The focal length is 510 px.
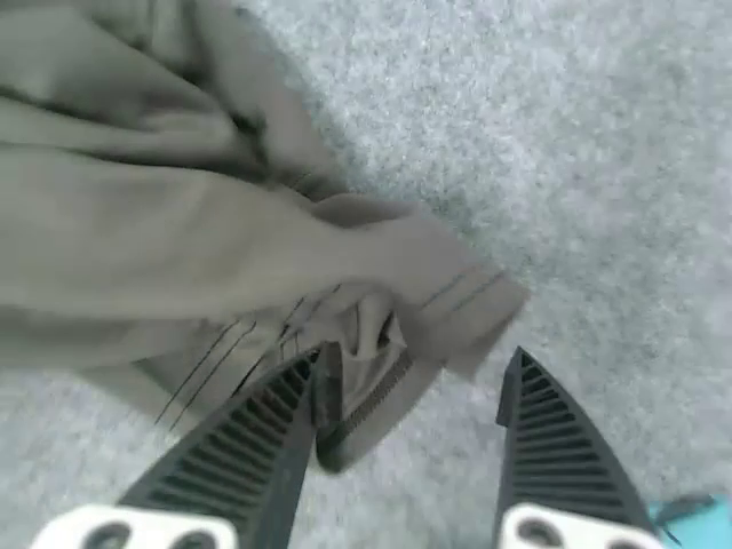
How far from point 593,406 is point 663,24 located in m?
0.173

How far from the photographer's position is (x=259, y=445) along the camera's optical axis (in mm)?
94

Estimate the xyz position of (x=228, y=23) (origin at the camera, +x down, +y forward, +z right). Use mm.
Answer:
(-93, 192, -55)

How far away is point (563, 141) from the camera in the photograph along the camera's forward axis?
22.4 cm

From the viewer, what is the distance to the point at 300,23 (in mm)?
203

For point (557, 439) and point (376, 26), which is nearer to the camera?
point (557, 439)

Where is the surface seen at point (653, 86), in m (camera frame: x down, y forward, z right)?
(-0.082, 0.225, 0.120)

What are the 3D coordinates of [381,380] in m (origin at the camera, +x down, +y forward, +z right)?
(0.043, 0.209, 0.002)

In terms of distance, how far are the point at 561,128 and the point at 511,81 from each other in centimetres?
3.0

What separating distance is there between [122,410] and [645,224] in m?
0.242

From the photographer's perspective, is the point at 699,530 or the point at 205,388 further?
the point at 699,530

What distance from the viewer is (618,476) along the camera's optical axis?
3.36 inches

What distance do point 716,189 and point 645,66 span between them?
65mm

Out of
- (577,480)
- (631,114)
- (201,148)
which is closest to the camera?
(577,480)

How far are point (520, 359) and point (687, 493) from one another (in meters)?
0.197

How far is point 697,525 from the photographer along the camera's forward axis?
0.805 feet

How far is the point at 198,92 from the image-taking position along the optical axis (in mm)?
185

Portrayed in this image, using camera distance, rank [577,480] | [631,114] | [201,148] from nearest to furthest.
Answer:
[577,480] → [201,148] → [631,114]

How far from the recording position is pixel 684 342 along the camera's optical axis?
0.245 meters

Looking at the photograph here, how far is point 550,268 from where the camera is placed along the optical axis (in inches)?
9.12

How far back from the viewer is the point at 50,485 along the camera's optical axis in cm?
21.9

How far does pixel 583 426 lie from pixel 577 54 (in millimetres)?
177

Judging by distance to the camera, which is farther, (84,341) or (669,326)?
(669,326)
